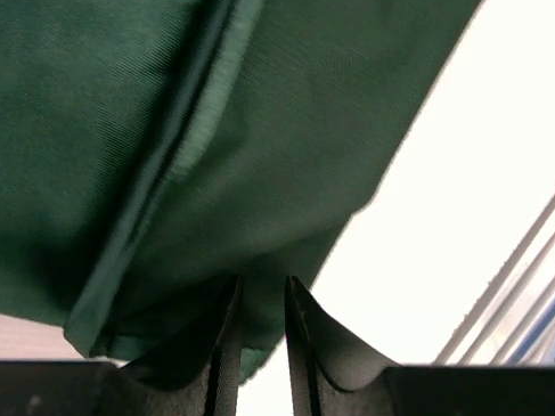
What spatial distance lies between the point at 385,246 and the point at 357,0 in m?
0.10

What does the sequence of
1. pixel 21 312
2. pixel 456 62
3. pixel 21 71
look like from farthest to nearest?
pixel 456 62 → pixel 21 312 → pixel 21 71

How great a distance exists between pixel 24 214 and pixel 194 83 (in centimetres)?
5.9

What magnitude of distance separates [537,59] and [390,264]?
10.0cm

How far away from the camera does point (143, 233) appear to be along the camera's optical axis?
0.418 ft

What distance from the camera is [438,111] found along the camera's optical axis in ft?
0.56

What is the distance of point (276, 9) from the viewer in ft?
0.40

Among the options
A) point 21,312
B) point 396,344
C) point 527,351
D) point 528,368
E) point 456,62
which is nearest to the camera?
point 528,368

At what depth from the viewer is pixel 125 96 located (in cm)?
12.1

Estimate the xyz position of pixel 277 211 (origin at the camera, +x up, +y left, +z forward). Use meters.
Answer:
(-0.001, 0.000, 0.143)

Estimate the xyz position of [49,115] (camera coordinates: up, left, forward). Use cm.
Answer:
(2.4, 5.9, 11.5)

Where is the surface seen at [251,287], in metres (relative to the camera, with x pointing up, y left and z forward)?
(-0.028, 0.009, 0.153)

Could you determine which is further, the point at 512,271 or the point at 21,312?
the point at 512,271

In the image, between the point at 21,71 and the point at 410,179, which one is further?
the point at 410,179

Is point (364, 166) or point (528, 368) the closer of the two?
point (528, 368)

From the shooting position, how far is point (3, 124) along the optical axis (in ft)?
0.37

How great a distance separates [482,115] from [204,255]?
0.12 metres

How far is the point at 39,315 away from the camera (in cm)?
13.6

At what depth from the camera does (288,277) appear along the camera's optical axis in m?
0.15

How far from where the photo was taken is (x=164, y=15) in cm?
11.6

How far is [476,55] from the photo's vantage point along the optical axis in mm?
166

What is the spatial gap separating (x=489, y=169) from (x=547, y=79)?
0.04 meters

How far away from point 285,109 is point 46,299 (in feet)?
0.30
